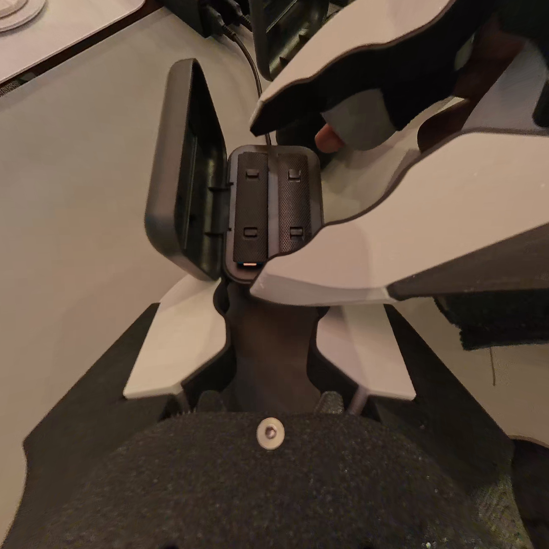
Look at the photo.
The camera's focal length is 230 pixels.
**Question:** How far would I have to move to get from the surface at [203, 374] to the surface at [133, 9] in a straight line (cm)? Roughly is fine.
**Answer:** 33 centimetres

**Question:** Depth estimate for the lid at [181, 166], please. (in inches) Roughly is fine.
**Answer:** 3 inches

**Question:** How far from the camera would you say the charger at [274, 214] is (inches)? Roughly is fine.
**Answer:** 4 inches

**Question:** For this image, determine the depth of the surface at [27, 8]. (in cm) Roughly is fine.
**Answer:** 20 centimetres

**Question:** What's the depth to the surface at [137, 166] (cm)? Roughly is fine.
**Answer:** 17 centimetres

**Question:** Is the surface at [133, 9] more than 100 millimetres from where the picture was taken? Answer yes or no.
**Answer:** yes

